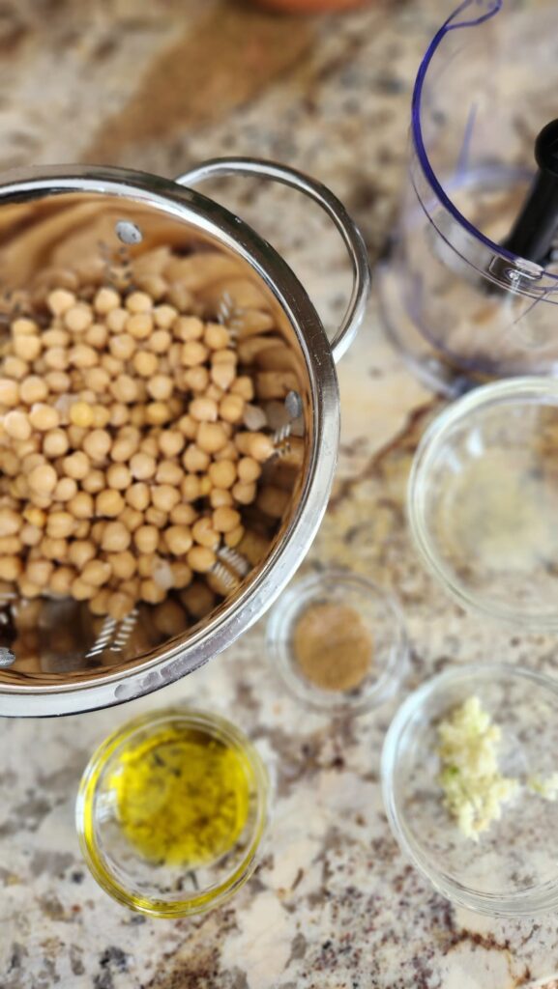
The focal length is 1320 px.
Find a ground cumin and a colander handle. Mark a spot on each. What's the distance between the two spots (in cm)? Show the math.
Ground cumin: pixel (332, 647), depth: about 60.6 cm
Colander handle: pixel (331, 211), depth: about 53.3 cm
Gap across the image: about 18.4 cm
Depth gap = 60.6 - 53.3 = 7.3 cm
Straight-line distance = sqrt(gap across the image^2 + depth gap^2) = sqrt(18.4^2 + 7.3^2) = 19.8 cm
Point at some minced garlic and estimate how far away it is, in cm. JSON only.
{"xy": [472, 769], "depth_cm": 58.0}
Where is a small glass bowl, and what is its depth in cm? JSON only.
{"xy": [123, 855], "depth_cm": 57.2}
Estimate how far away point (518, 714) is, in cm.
59.9
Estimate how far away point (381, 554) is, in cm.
61.8
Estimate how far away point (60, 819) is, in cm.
57.8
